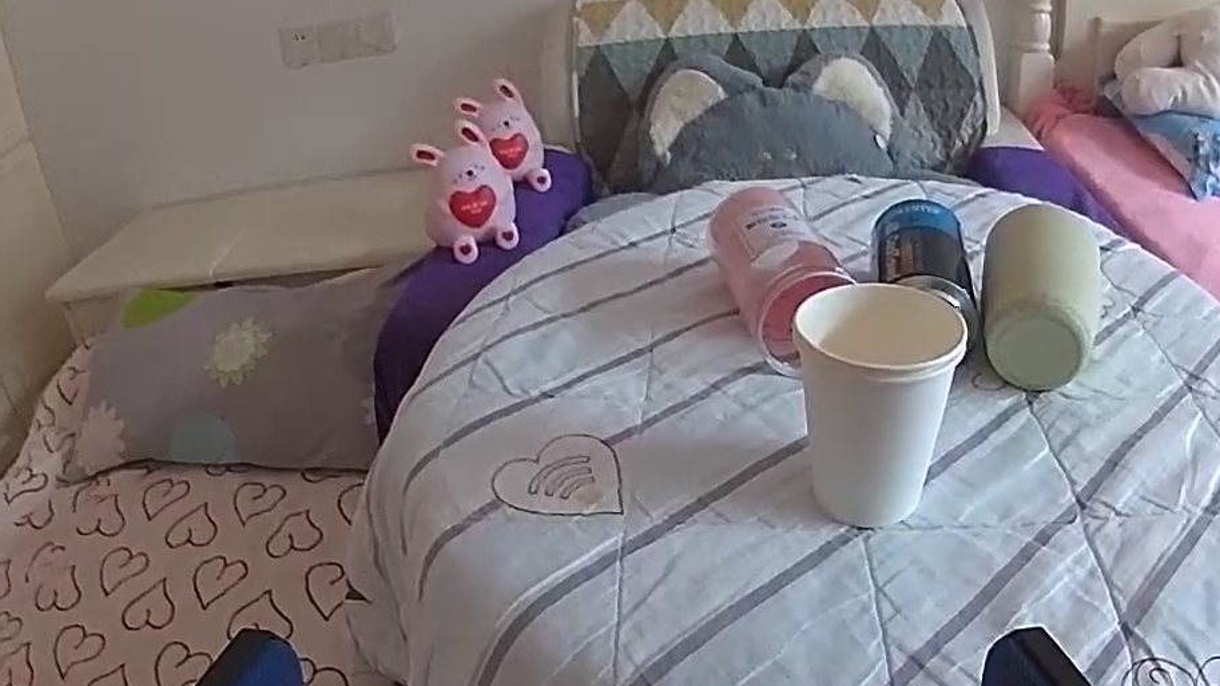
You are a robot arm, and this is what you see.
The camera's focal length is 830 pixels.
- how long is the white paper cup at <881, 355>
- 10.5 cm
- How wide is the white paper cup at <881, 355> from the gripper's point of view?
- 5.9 cm
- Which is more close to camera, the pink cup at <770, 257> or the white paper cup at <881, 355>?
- the white paper cup
